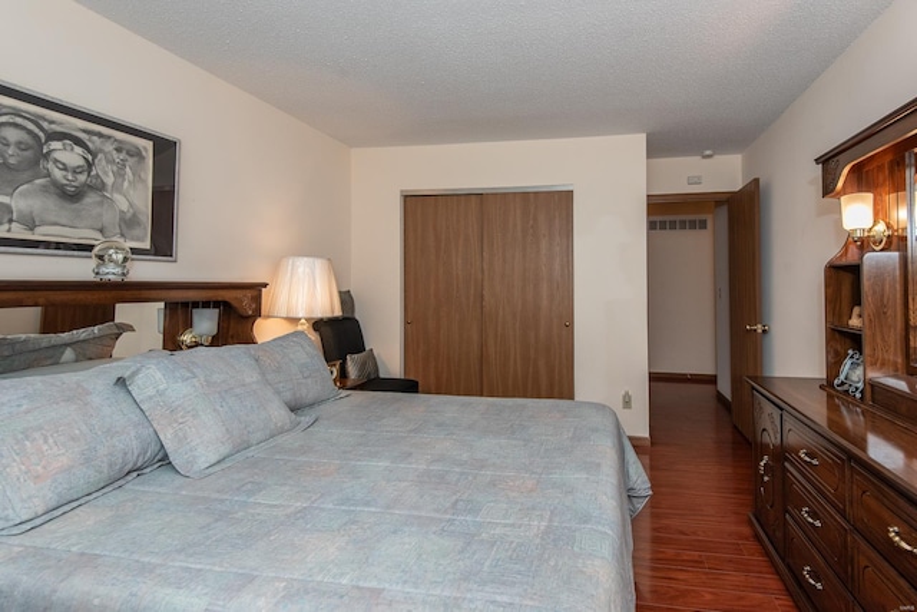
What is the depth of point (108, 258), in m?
2.17
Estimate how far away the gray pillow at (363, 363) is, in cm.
392.4
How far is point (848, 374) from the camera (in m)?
2.27
